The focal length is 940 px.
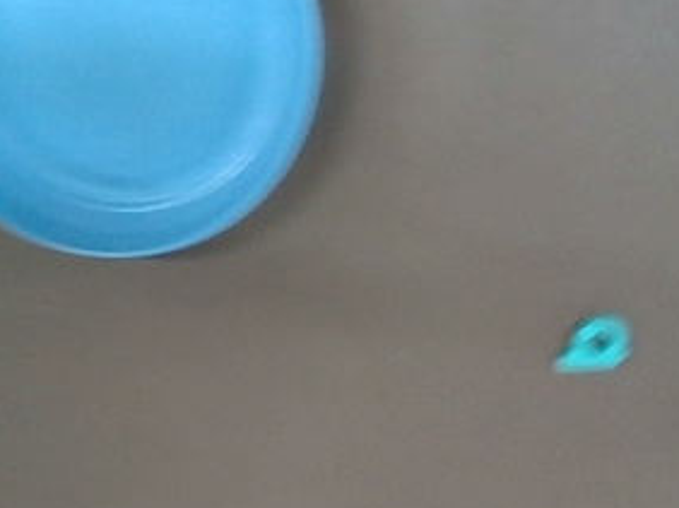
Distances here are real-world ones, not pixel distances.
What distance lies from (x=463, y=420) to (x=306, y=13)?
219 millimetres

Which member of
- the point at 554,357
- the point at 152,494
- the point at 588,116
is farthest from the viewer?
the point at 152,494

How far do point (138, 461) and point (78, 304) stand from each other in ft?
0.303

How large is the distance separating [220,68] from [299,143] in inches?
2.03

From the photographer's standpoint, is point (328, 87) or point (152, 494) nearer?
point (328, 87)

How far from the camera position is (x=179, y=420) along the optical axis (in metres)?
0.497

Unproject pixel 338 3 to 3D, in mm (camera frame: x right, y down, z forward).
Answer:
(0, -114, 431)

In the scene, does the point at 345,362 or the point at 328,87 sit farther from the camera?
the point at 345,362

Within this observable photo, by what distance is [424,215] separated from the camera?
0.454 metres

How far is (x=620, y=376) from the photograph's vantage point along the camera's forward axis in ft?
1.537

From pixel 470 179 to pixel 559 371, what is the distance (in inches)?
4.33

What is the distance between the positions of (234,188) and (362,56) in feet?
0.283

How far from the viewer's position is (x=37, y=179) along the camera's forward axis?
45.9 cm

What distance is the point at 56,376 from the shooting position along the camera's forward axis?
49.6 cm

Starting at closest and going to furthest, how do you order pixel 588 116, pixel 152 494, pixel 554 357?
pixel 588 116
pixel 554 357
pixel 152 494

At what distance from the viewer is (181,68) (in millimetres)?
441

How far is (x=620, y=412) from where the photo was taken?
474 millimetres

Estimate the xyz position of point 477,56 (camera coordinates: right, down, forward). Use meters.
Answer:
(0.064, -0.091, 0.432)

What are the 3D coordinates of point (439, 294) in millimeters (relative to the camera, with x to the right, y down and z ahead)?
(50, 21, 465)

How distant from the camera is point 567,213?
0.448 meters

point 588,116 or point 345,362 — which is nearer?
point 588,116

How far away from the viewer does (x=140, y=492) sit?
0.511m

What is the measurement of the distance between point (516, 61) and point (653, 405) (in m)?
0.189
